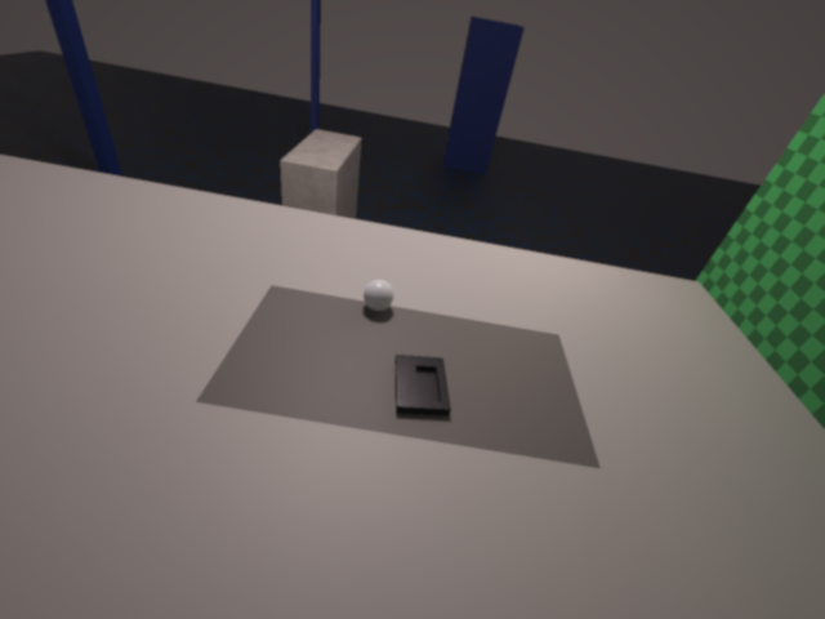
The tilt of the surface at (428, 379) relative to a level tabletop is 1 deg.
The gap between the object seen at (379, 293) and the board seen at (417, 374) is 100 mm.
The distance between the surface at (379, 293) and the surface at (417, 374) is 150 mm.
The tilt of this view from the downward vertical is 53 deg.
